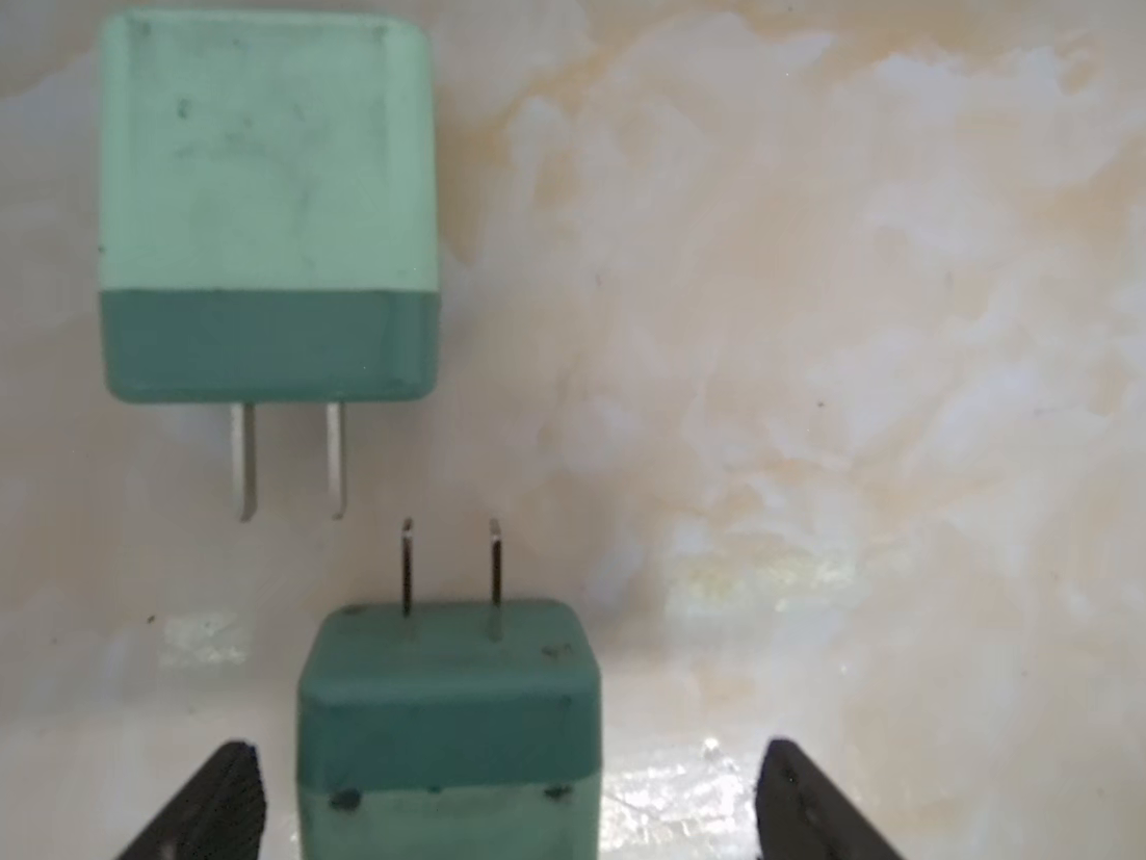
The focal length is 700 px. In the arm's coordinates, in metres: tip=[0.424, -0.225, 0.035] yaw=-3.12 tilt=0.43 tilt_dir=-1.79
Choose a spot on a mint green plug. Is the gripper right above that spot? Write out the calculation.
Mint green plug: at (448, 806)
Going straight down, the gripper lands at: (516, 787)
Error right in the picture ≈ -0.009 m
Error up in the picture ≈ -0.001 m
Picture right, in the arm's axes = (cos(yaw), sin(yaw)) = (cos(-3.12), sin(-3.12)) = (-1.000, -0.022)
Picture up, in the arm's axes = (-sin(yaw), cos(yaw)) = (0.022, -1.000)
Move = error right × picture right + error up × picture up = -0.009 × (-1.000, -0.022) + (-0.001) × (0.022, -1.000) = (0.009, 0.001) m
Target = tip + move = (0.424, -0.225) + (0.009, 0.001) = (0.433, -0.224) m
Distance to move = √(0.009² + 0.001²) = 0.009 m
Lined up (within 0.02 m)? 0.009 < 0.02, so yes
